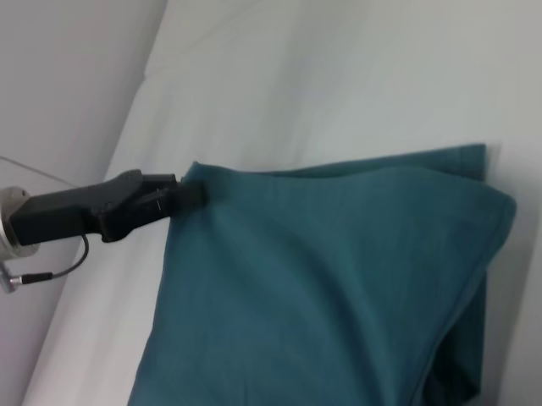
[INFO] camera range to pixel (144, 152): 729 millimetres.
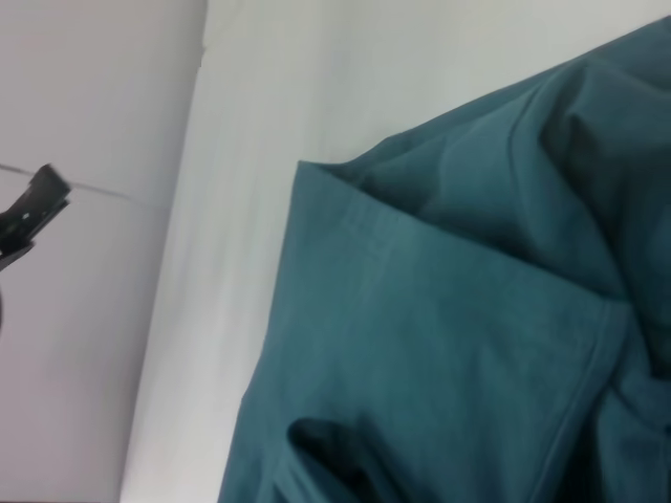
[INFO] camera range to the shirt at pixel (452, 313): 232 millimetres.
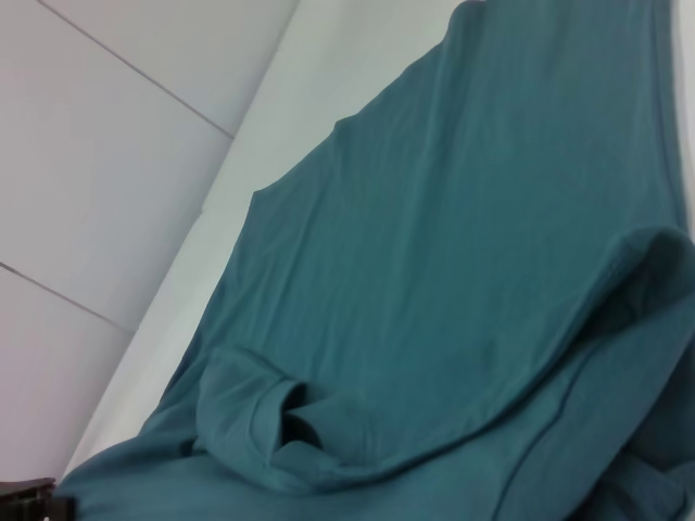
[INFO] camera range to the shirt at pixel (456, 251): 380 millimetres.
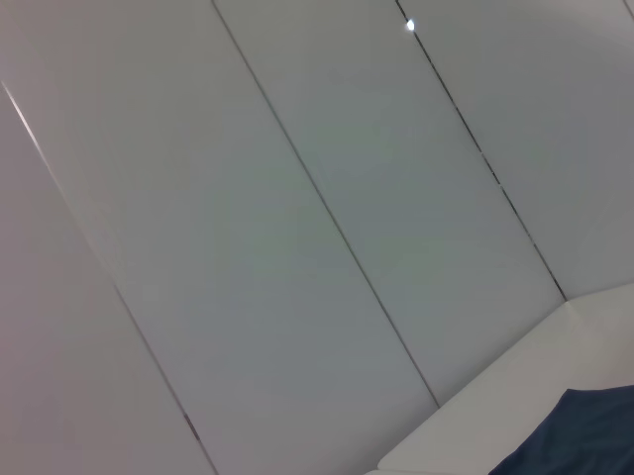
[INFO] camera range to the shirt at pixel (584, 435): 683 millimetres.
